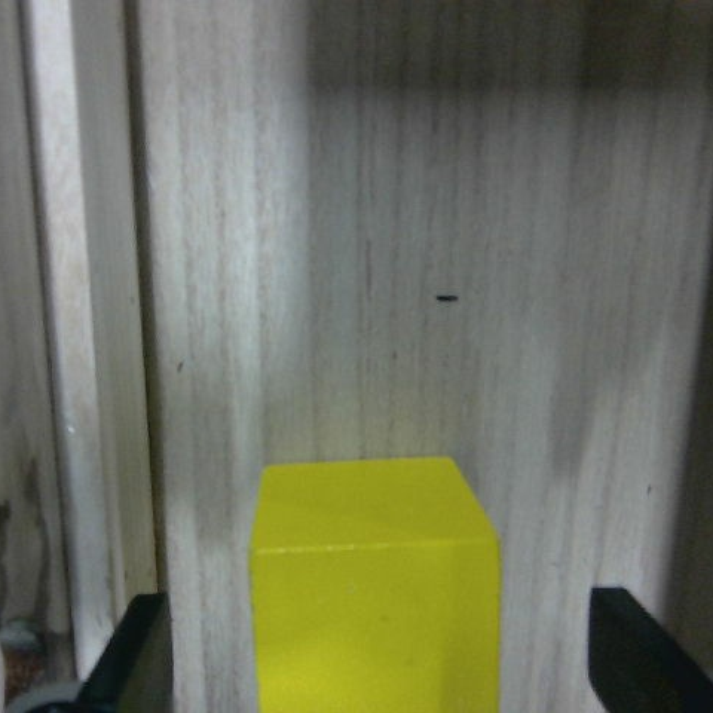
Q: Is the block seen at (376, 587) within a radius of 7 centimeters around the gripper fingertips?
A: Yes.
